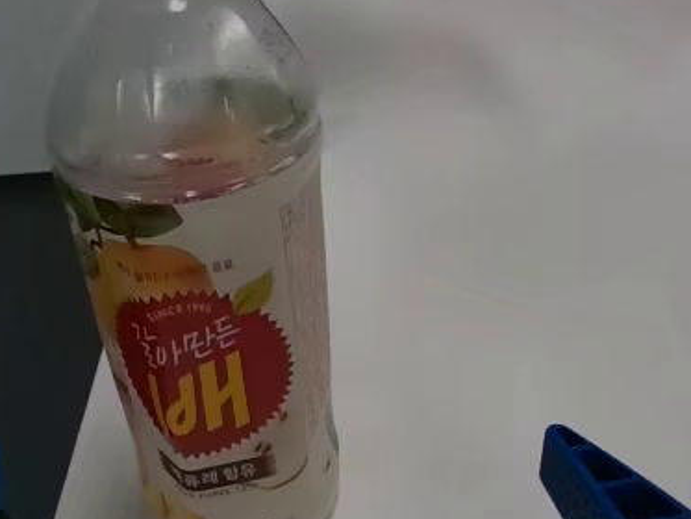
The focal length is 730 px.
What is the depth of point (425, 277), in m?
0.351
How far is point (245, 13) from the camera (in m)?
0.156
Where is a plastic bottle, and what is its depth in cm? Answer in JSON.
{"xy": [195, 208], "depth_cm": 15.3}
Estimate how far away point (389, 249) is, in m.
0.370
